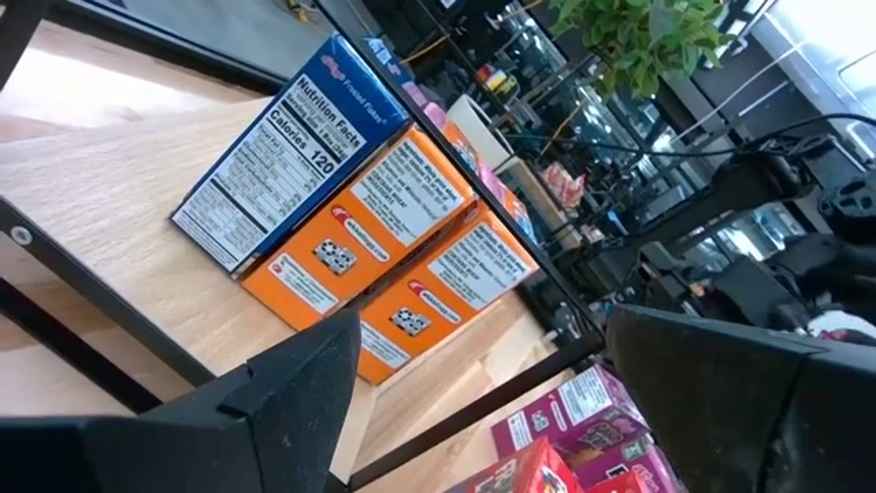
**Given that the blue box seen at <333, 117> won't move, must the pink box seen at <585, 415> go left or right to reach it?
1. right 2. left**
2. left

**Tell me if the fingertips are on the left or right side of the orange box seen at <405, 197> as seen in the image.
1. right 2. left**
1. right

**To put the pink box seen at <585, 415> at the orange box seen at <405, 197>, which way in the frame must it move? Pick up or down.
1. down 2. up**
2. up

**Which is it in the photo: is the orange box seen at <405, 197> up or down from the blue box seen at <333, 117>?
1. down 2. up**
1. down

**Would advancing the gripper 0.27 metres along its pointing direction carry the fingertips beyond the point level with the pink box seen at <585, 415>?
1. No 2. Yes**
2. Yes

